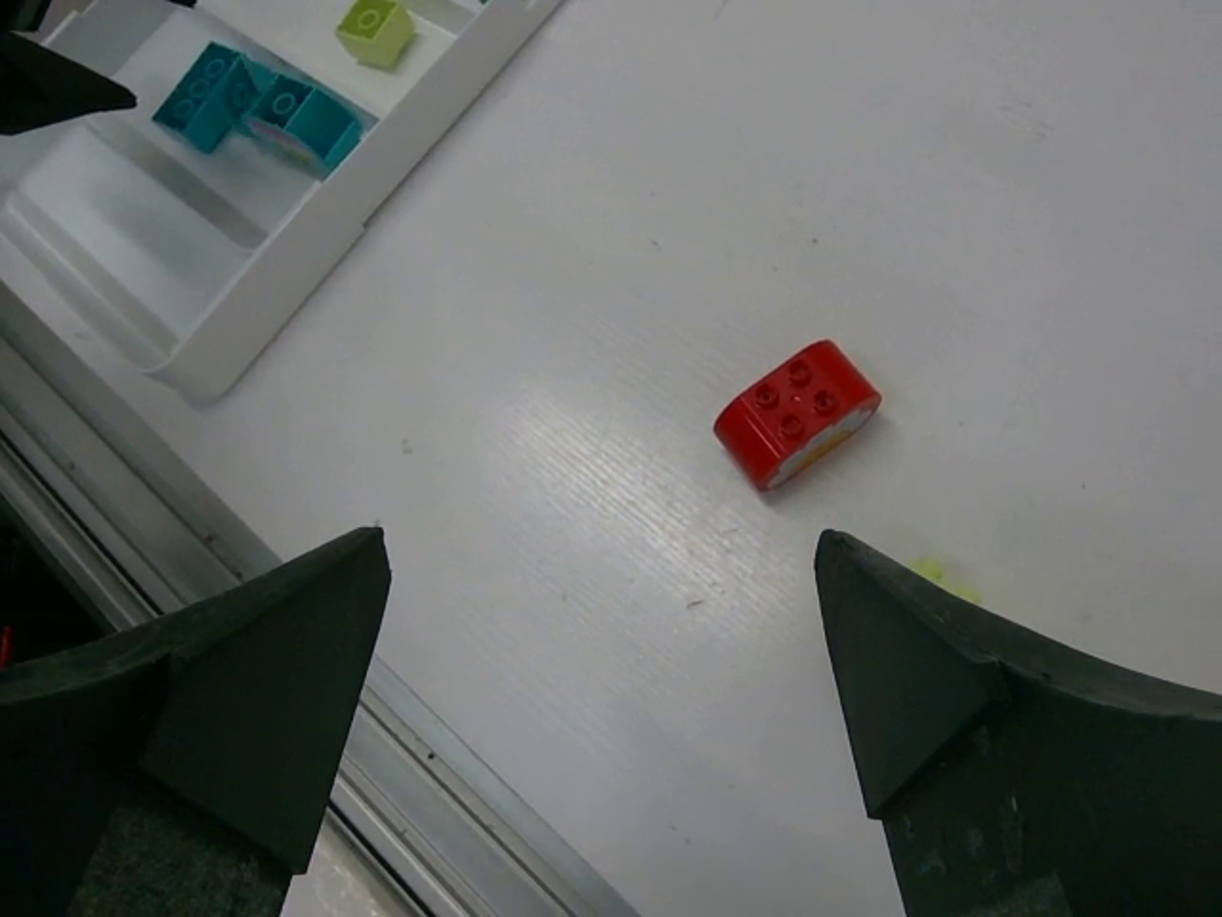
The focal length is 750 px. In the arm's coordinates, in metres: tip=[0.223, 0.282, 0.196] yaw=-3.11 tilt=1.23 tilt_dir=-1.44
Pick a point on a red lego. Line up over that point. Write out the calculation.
Red lego: at (812, 402)
Going straight down, the gripper lands at: (725, 640)
Error right in the picture ≈ 0.043 m
Error up in the picture ≈ 0.085 m
Picture right, in the arm's axes = (cos(yaw), sin(yaw)) = (cos(-3.11), sin(-3.11)) = (-1.000, -0.032)
Picture up, in the arm's axes = (-sin(yaw), cos(yaw)) = (0.032, -1.000)
Move = error right × picture right + error up × picture up = 0.043 × (-1.000, -0.032) + 0.085 × (0.032, -1.000) = (-0.040, -0.086) m
Goal = tip + move = (0.223, 0.282) + (-0.040, -0.086) = (0.183, 0.196) m
Distance to move = √((-0.040)² + (-0.086)²) = 0.095 m
Lined up before moving (within 0.02 m)? 0.095 ≥ 0.02, so no
